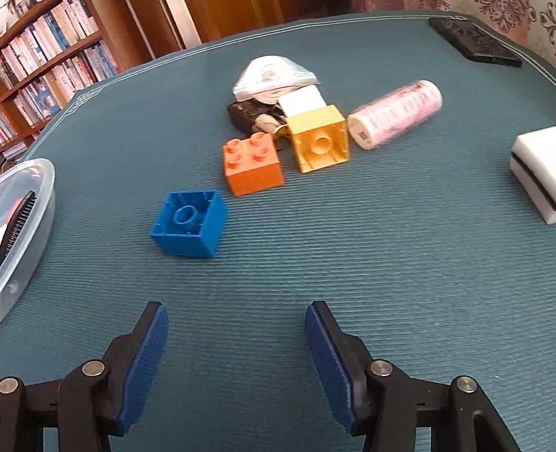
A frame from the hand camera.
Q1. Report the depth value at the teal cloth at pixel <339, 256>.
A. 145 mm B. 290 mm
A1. A

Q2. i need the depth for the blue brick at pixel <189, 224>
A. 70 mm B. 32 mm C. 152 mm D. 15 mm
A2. C

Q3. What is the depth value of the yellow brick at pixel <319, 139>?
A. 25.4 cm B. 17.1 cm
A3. B

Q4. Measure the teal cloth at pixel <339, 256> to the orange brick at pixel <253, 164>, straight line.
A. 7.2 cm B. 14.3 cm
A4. A

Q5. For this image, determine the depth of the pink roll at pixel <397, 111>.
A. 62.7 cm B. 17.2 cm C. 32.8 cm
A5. B

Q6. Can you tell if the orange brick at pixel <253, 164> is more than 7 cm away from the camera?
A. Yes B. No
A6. A

